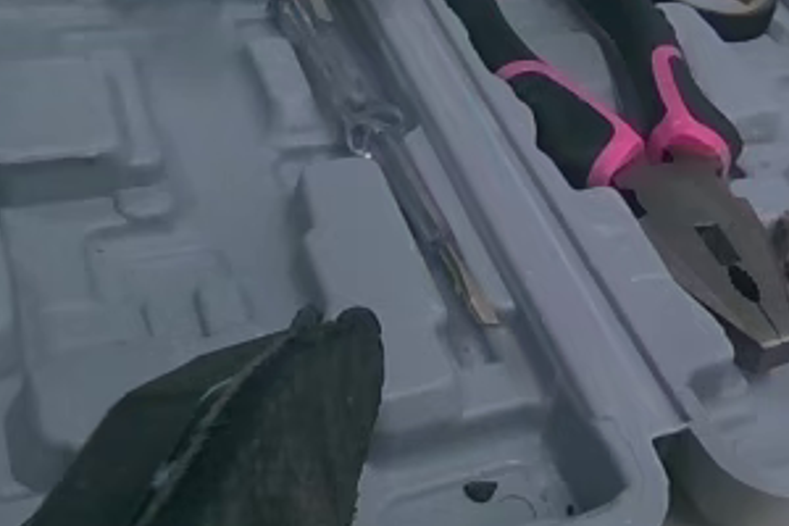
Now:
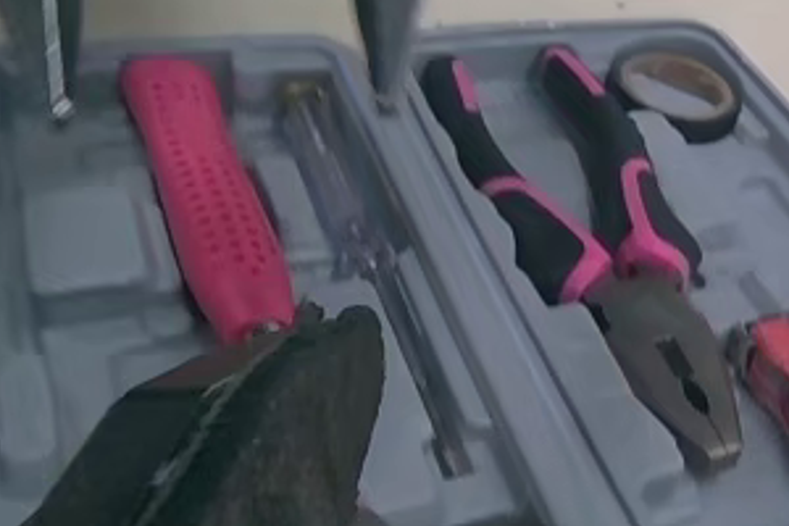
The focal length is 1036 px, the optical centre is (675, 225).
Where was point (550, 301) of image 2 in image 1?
[578, 184]
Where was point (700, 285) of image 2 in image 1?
[741, 176]
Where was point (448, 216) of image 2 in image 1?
[462, 100]
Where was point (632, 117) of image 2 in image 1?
[660, 8]
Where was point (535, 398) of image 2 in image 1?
[562, 282]
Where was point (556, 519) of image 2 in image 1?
[593, 406]
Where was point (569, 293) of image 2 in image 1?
[598, 176]
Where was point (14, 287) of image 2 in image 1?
out of view
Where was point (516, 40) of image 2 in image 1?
out of view
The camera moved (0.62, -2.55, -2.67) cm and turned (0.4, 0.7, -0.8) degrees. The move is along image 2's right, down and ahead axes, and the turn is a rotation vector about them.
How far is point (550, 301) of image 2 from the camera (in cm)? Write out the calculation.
Match in image 1: (578, 184)
Lens distortion: small
With the camera's turn undone = (578, 184) rotated by (-0.4, -0.7, 0.8) degrees = (566, 190)
Parallax in y = 190 - 301 = -111 px
Pixels from centre = 190 - 225 = -35 px
Depth = (focal length * move down - pixels from centre * move ahead) / parallax = (1036 * (-2.55) - (-35) * (-2.67)) / (-111) = (-2641.8 - 93.45) / (-111) = -2735.25 / (-111) = 24.6 cm
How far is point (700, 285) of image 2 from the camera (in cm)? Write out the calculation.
Match in image 1: (741, 176)
Lens distortion: small
With the camera's turn undone = (741, 176) rotated by (-0.4, -0.7, 0.8) degrees = (729, 184)
Parallax in y = 184 - 285 = -101 px
Pixels from centre = 184 - 225 = -41 px
Depth = (focal length * move down - pixels from centre * move ahead) / parallax = (1036 * (-2.55) - (-41) * (-2.67)) / (-101) = (-2641.8 - 109.47) / (-101) = -2751.27 / (-101) = 27.2 cm
